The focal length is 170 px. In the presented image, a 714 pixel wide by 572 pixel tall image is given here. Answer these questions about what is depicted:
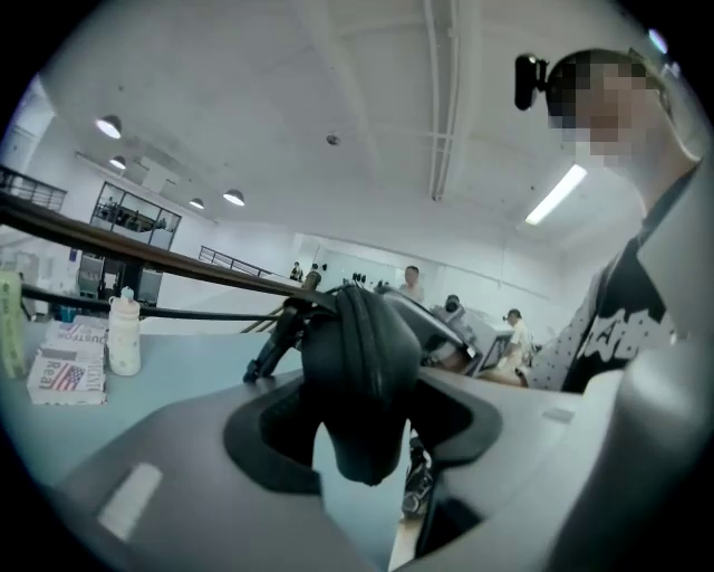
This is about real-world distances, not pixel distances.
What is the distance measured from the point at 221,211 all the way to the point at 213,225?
98.4 centimetres

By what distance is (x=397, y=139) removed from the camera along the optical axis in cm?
214.5

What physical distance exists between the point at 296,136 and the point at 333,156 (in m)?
0.827

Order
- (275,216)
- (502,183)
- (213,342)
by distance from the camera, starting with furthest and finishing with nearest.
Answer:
1. (275,216)
2. (502,183)
3. (213,342)

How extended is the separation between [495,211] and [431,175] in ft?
5.090

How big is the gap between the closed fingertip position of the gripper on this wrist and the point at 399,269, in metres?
5.122

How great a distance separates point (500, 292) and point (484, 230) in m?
1.222

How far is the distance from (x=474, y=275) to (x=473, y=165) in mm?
1882

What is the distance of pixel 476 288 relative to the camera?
8.969 ft

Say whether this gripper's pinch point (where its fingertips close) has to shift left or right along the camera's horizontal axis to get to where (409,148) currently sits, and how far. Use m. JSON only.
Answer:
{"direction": "right", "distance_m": 0.759}

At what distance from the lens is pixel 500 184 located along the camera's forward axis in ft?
6.839

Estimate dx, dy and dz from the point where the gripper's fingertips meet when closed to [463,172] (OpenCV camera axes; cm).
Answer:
(166.5, -191.5, 213.2)

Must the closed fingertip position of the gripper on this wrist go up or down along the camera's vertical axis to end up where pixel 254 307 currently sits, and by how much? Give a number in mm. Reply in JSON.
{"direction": "down", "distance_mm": 312}

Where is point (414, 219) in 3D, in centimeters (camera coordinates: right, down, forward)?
(103.7, -130.5, 317.0)

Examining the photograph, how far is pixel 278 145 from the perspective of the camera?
2717mm

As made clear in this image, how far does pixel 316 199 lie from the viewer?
3726mm

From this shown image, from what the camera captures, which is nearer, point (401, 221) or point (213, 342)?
point (213, 342)

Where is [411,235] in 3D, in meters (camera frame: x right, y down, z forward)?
(0.950, -0.971, 3.162)

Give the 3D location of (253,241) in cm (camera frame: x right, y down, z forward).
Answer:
(-325.7, -127.9, 444.2)

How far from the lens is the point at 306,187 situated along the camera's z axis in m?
3.824

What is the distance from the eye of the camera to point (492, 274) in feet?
8.736

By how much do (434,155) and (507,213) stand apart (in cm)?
193.1

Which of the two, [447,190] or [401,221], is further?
[401,221]

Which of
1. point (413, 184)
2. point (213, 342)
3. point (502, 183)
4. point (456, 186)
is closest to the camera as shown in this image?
point (213, 342)

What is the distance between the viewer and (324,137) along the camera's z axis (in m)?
2.438

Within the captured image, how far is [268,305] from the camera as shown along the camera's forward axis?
8.739 feet

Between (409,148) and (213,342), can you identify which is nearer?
(213,342)
